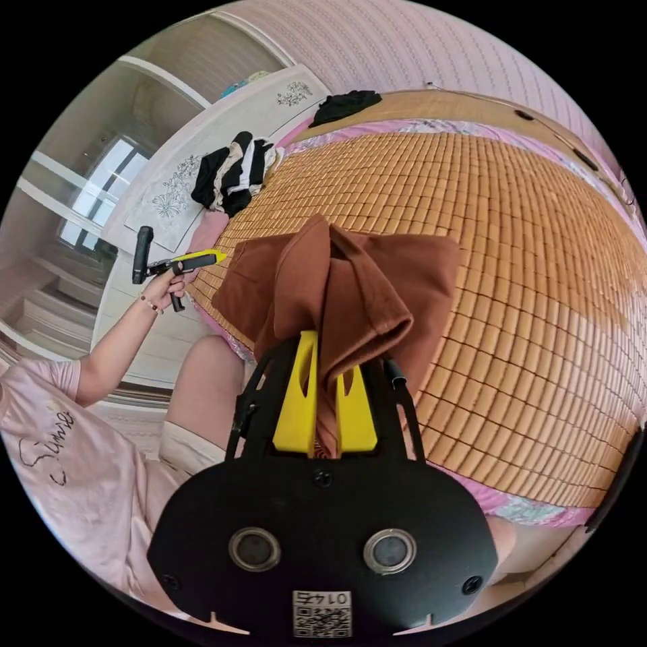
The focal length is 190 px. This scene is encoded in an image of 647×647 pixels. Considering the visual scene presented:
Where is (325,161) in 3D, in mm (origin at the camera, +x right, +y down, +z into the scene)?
(0, -655, 559)

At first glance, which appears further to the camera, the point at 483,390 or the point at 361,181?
the point at 361,181

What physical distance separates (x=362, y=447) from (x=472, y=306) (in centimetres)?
27.3

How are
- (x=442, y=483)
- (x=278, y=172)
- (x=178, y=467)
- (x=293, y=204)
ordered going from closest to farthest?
(x=442, y=483) → (x=178, y=467) → (x=293, y=204) → (x=278, y=172)

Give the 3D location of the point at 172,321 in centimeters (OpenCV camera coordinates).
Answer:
(-108.6, -7.2, 109.5)

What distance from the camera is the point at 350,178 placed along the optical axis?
1.462 ft

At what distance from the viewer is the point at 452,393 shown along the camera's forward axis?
0.210 metres

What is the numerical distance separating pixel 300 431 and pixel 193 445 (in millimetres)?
375

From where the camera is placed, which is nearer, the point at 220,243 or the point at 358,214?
the point at 358,214

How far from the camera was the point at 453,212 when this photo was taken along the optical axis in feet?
0.943

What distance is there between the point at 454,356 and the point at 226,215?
1014 millimetres

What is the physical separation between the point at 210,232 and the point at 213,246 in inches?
3.13

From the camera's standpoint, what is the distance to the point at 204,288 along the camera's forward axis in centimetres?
65.3

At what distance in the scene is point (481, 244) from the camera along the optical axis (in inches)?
9.74

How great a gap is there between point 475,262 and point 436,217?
0.129 m

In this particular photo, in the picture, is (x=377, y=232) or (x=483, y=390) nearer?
(x=483, y=390)

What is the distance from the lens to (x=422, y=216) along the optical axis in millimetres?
315

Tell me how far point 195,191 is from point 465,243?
3.362 ft

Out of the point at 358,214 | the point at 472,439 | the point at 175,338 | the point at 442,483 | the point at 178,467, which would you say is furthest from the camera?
the point at 175,338

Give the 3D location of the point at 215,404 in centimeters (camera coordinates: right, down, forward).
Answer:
(-25.6, 17.1, 38.0)

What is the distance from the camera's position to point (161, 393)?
3.872ft

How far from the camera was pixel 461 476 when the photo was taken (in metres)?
0.169

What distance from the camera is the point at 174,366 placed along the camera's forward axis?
1.208m
